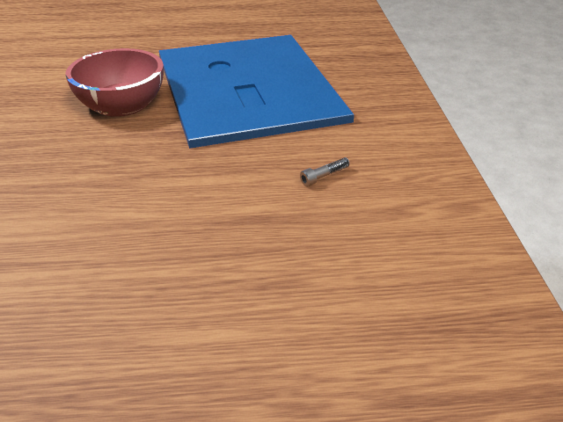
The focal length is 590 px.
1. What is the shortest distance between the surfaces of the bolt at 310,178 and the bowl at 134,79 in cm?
15.9
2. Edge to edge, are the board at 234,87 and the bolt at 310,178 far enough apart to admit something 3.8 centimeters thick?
Yep
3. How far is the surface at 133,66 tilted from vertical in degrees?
21
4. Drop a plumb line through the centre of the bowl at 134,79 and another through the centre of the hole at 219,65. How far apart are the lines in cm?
10.3
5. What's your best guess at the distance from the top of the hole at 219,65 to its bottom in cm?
0.3
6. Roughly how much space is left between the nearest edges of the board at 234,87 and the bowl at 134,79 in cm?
1.2
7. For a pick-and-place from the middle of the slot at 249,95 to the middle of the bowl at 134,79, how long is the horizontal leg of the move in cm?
11.6
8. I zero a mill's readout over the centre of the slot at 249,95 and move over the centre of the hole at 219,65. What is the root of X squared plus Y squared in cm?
6.8
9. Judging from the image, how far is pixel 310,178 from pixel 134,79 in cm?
22.3
